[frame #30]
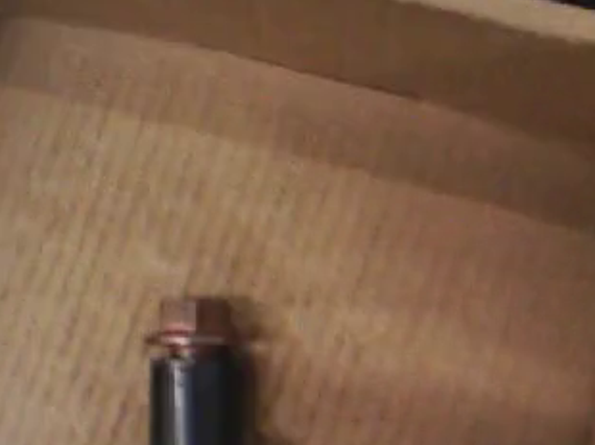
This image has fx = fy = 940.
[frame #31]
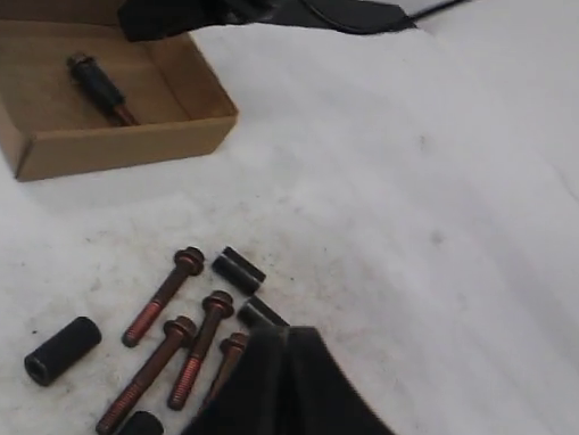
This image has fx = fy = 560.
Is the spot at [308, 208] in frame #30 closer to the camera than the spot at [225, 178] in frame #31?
Yes.
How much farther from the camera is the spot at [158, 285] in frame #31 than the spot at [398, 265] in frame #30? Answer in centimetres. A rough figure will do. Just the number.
14
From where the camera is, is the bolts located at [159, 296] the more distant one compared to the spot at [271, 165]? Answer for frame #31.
No.
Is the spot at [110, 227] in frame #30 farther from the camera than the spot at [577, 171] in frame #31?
No.
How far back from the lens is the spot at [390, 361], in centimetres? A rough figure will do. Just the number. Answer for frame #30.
20
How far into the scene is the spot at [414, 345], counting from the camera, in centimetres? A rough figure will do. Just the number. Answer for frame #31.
42
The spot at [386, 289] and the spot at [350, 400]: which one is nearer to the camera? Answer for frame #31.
spot at [350, 400]
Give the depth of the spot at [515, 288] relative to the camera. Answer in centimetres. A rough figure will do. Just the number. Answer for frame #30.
20
